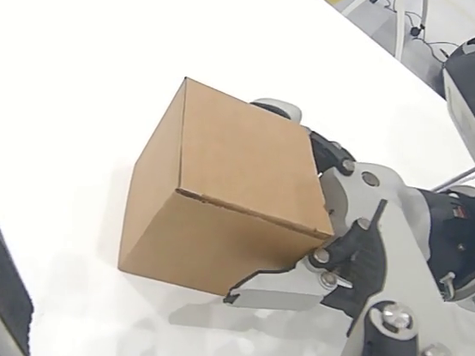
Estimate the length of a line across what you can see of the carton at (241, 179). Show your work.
Actual span ≈ 10.9 cm
Endpoints: (197, 290), (269, 111)
Span in pixels = sqrt((269 - 197)^2 + (290 - 111)^2) = 193 px
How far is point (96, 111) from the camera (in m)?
0.294
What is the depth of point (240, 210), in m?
0.182
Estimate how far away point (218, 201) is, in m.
0.179
